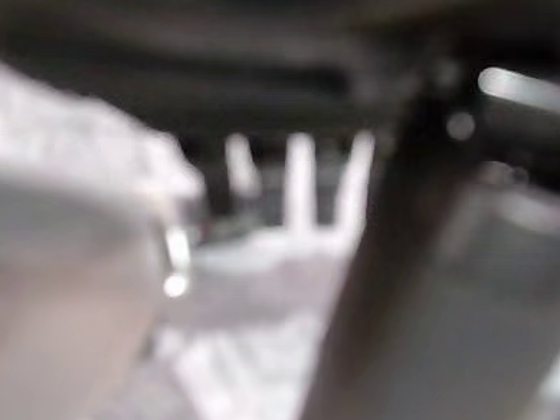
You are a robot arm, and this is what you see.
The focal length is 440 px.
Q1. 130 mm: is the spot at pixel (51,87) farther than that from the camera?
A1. no

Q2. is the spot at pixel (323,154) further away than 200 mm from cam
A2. no

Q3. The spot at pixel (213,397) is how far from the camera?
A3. 459 mm

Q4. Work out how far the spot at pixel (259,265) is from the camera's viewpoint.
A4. 469 mm

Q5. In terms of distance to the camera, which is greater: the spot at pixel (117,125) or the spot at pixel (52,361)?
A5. the spot at pixel (117,125)

